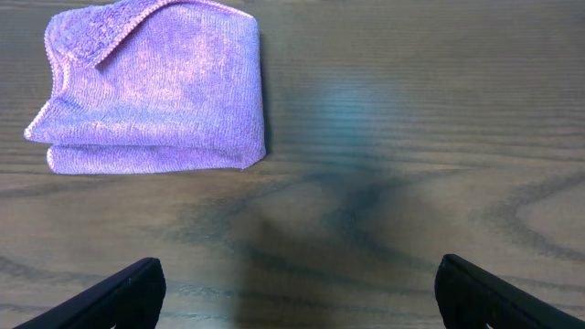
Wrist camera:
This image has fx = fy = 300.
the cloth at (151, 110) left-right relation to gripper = left
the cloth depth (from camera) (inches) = 8.0
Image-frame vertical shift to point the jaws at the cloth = up
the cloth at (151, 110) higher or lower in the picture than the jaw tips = higher
